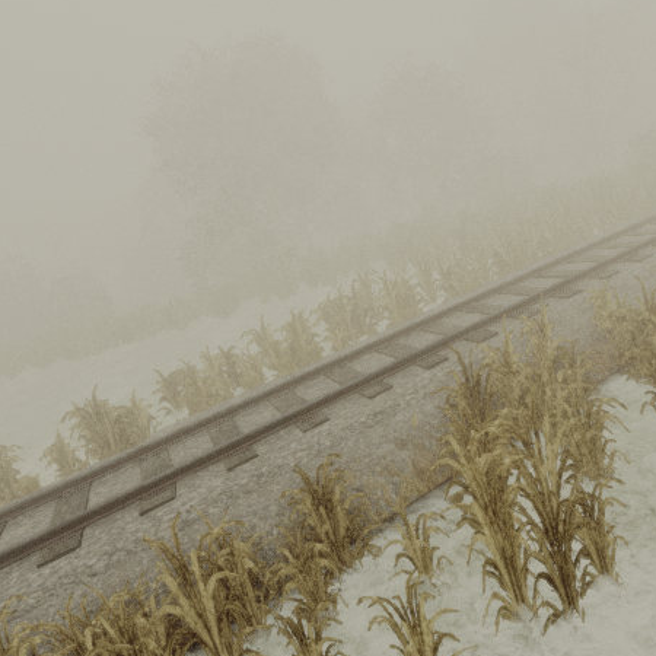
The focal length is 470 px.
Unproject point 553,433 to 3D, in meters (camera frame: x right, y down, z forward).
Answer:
(2.85, 1.31, 5.80)

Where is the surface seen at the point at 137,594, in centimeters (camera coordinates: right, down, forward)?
(-178, 250, 478)

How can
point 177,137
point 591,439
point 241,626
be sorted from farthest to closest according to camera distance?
1. point 177,137
2. point 591,439
3. point 241,626

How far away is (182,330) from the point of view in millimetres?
25516

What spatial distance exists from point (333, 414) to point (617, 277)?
6.91 m

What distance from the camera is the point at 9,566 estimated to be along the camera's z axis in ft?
21.8

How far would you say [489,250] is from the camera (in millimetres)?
13975

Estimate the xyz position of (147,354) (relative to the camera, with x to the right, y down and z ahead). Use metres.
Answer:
(-8.80, 1.22, 23.90)

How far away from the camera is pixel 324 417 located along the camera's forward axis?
7.65 meters

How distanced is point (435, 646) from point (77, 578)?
442 cm

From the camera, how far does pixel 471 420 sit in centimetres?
522

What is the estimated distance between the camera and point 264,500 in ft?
20.8

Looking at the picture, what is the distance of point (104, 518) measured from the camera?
703cm

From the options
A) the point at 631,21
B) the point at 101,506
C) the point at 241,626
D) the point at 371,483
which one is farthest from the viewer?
the point at 631,21

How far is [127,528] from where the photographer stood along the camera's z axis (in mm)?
6555

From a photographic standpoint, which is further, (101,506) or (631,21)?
(631,21)

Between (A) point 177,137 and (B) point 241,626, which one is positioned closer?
(B) point 241,626

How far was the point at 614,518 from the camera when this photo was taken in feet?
17.3

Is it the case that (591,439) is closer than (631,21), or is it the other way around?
(591,439)

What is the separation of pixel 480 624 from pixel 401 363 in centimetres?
444
